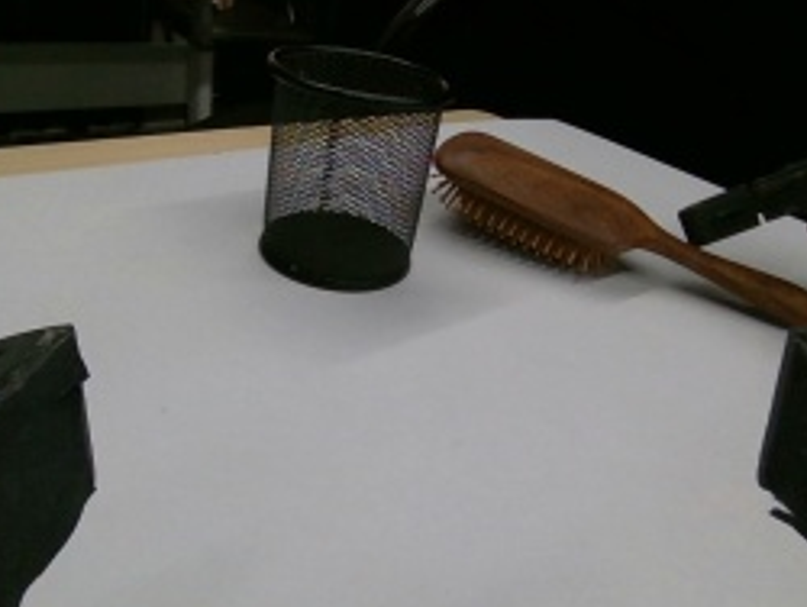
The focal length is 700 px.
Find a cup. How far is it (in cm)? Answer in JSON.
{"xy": [359, 101], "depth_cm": 30.0}
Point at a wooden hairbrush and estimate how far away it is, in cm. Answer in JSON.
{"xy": [543, 211], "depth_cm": 39.3}
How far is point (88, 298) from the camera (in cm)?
31.1
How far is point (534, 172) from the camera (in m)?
0.409
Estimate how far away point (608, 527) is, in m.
0.248
